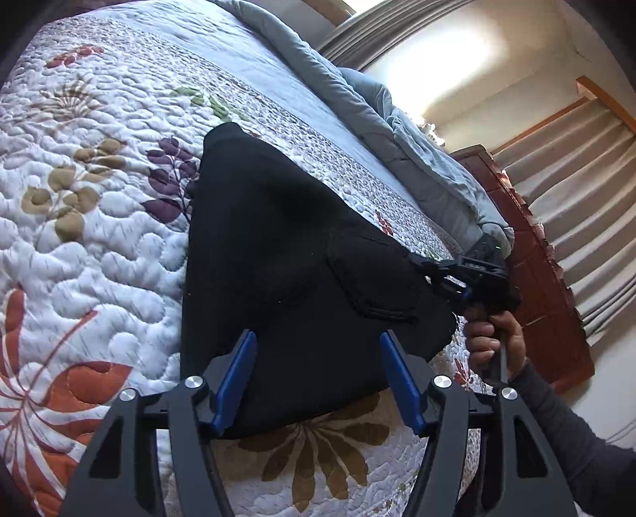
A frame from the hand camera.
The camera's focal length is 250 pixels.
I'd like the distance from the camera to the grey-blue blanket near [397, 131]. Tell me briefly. Its depth is about 776 millimeters.
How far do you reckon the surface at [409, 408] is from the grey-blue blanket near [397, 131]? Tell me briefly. About 946 millimeters apart.
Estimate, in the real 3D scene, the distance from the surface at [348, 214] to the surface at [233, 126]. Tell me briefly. I get 140 millimeters.
